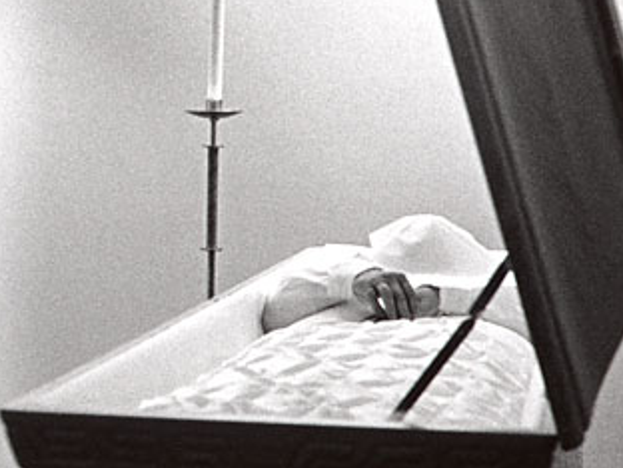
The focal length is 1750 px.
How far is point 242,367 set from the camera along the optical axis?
2987mm

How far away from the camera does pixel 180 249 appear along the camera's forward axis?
5.55 metres

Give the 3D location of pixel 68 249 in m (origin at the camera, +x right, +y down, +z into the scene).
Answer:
(-0.77, 0.05, 5.52)

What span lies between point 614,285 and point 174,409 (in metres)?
0.65

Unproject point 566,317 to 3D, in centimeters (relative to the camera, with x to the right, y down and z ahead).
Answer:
(30, 10, 207)

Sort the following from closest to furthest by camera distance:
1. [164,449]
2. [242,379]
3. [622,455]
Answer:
1. [164,449]
2. [242,379]
3. [622,455]

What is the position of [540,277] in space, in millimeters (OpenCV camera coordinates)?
(258, 49, 1994)

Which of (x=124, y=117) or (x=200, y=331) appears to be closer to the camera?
(x=200, y=331)

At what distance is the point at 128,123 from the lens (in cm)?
551

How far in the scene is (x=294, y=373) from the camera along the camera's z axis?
116 inches

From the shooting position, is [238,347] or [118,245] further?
[118,245]

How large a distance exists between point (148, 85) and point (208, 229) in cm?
64

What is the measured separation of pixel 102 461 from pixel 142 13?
3.48 meters

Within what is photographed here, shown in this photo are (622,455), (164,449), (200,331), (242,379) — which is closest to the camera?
(164,449)

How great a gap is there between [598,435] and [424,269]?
4.74 ft

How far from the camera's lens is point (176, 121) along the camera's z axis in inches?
217

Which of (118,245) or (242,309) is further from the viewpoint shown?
(118,245)

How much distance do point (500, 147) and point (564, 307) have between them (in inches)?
9.0

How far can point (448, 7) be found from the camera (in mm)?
1964

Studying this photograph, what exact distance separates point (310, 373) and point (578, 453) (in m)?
1.16

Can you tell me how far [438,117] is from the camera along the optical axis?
548 cm

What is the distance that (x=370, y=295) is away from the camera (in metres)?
4.00

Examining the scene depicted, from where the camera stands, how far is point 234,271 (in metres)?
5.55
